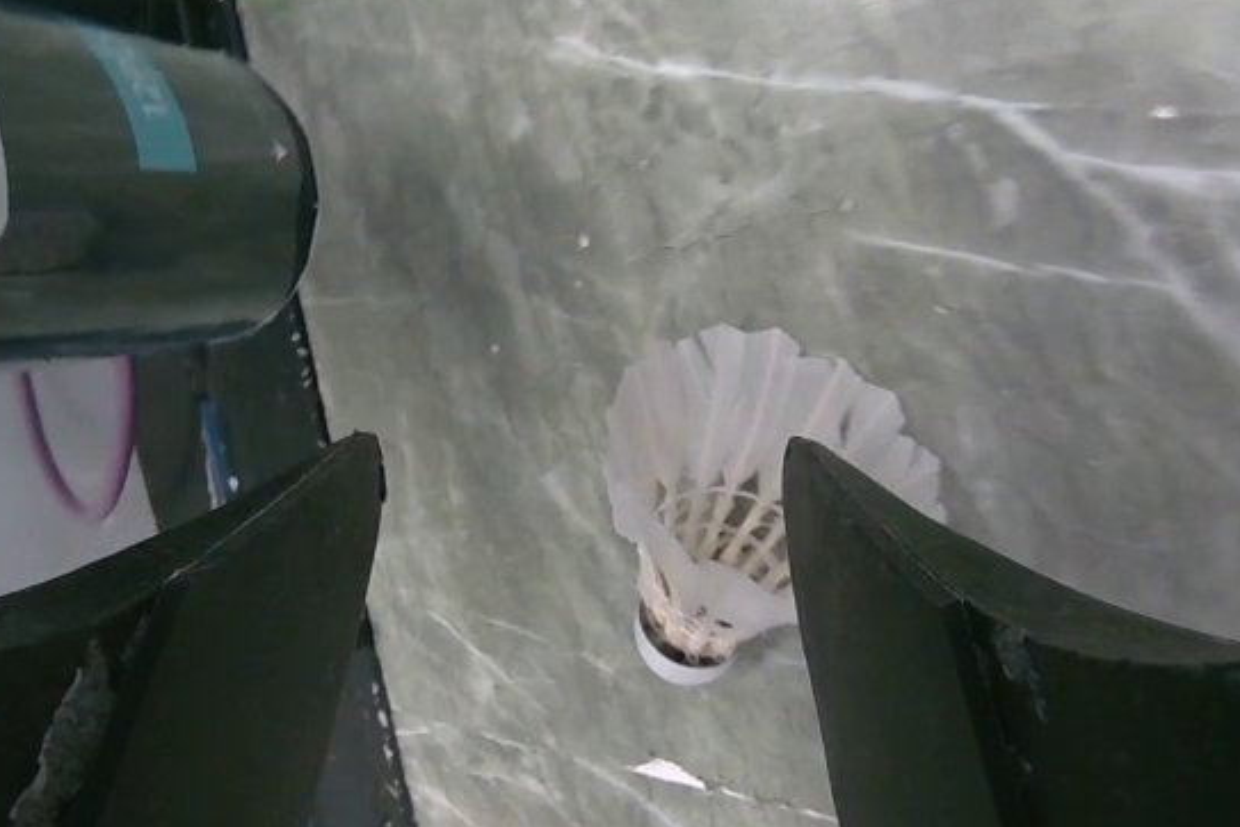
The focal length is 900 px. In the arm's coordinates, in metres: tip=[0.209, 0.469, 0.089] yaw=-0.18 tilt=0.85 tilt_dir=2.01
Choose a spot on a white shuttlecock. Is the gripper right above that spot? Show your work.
White shuttlecock: at (745, 412)
Spot straight below the gripper: (739, 384)
Gap right in the image ≈ 0.002 m
Gap up in the image ≈ -0.006 m
Image right, in the arm's axes = (cos(yaw), sin(yaw)) = (cos(-0.18), sin(-0.18)) = (0.984, -0.179)
Image up, in the arm's axes = (-sin(yaw), cos(yaw)) = (0.179, 0.984)
Move = gap right × image right + gap up × image up = 0.002 × (0.984, -0.179) + (-0.006) × (0.179, 0.984) = (0.001, -0.006) m
Goal = tip + move = (0.209, 0.469) + (0.001, -0.006) = (0.210, 0.463) m
Length of the move = √(0.001² + (-0.006)²) = 0.006 m
Lined up (within 0.02 m)? 0.006 < 0.02, so yes
